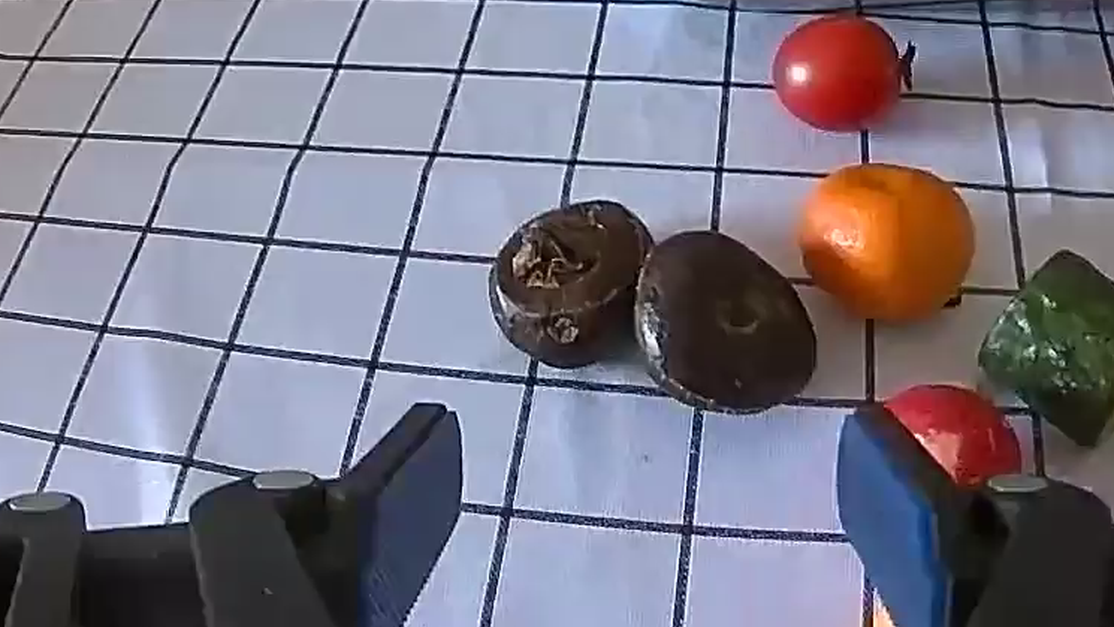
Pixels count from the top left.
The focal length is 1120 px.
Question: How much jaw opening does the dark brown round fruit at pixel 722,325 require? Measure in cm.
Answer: 4.1

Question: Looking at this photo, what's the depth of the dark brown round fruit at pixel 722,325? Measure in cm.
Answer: 24.8

